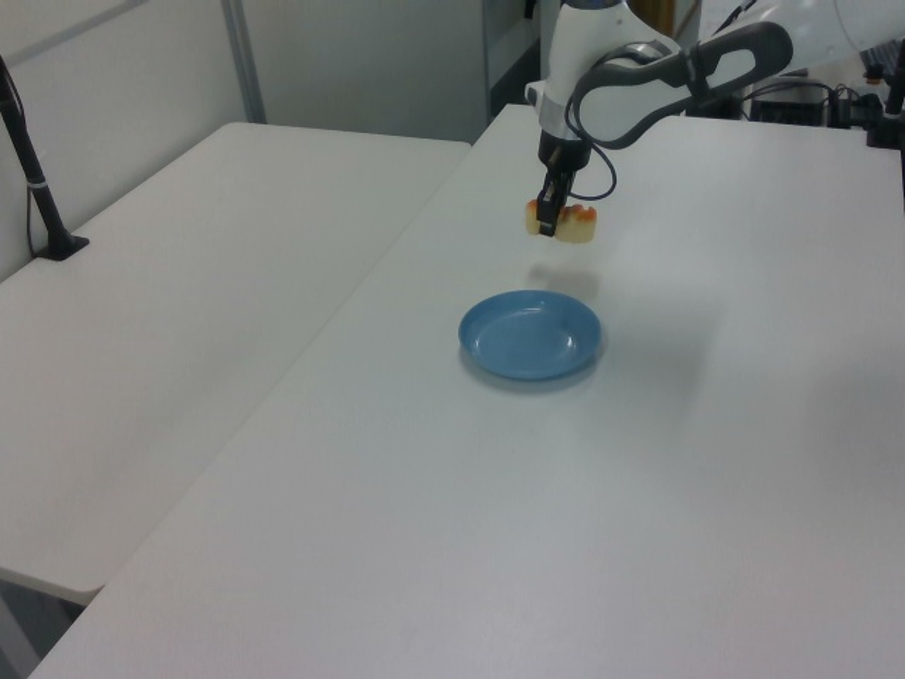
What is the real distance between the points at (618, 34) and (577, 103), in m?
0.109
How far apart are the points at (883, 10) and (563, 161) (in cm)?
44.7
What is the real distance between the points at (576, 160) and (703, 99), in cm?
25.9
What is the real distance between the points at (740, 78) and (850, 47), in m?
0.114
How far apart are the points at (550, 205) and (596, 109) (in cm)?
22.6
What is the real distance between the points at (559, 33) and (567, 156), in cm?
17.1
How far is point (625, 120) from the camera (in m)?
1.012
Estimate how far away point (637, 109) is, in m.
1.001
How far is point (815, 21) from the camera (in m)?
0.899
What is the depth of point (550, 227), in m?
1.296
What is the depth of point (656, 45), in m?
1.063
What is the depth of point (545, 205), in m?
1.234
